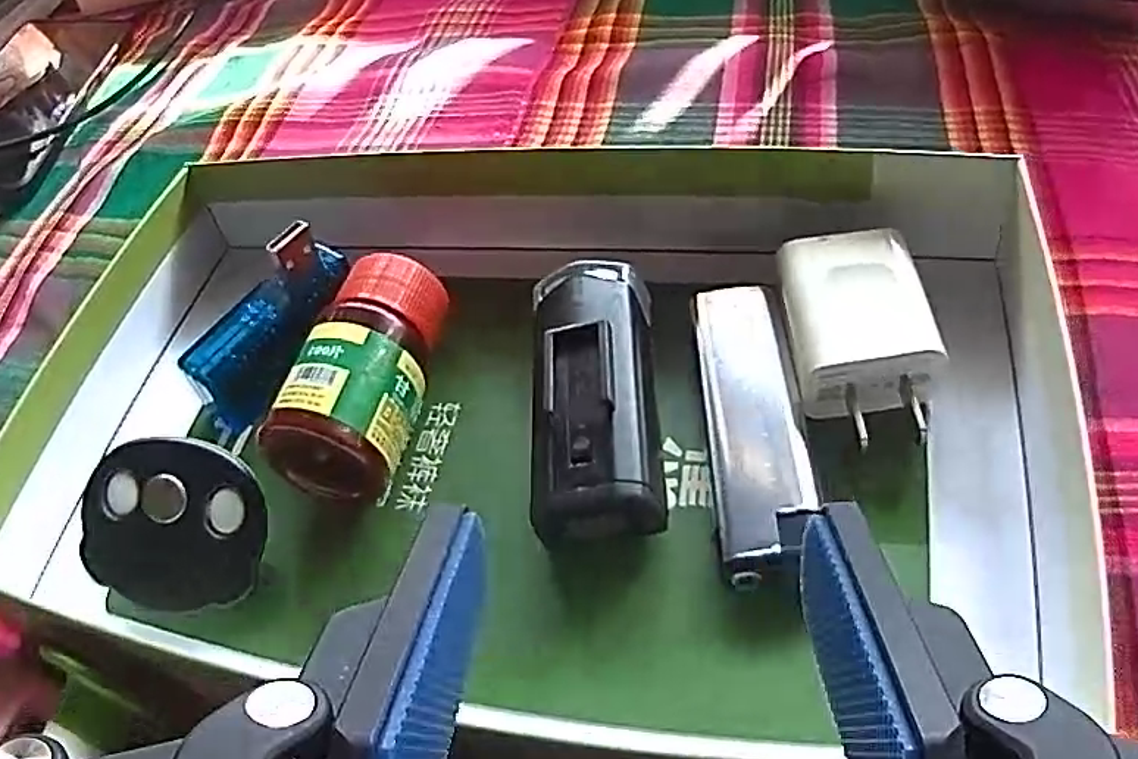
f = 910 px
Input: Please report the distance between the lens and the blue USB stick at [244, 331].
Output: 21.7 centimeters
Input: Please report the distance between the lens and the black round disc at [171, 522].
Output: 17.9 centimeters
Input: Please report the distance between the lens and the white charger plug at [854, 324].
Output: 19.6 centimeters
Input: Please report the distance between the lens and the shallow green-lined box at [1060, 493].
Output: 16.1 centimeters
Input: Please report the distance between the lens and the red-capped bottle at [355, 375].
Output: 19.3 centimeters
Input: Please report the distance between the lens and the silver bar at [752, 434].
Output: 19.2 centimeters
